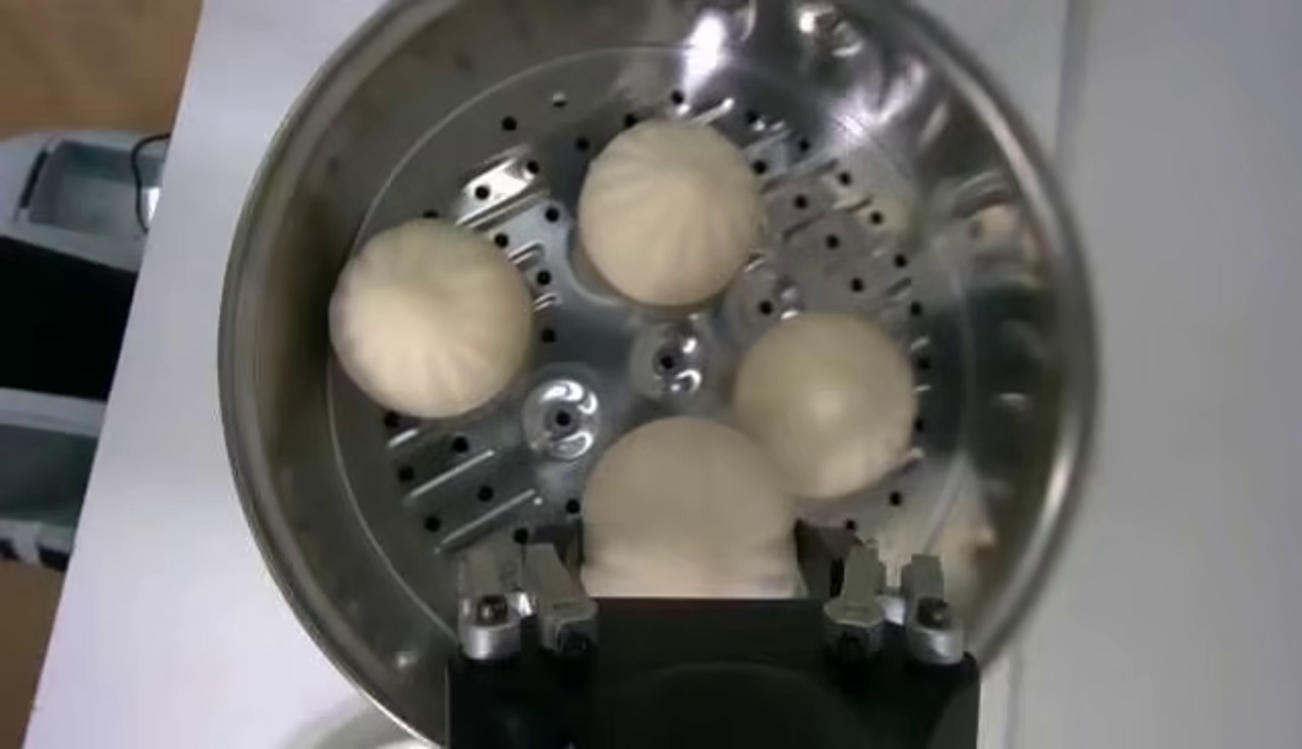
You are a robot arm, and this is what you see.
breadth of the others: 7.1 centimetres.
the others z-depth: 23.7 centimetres.
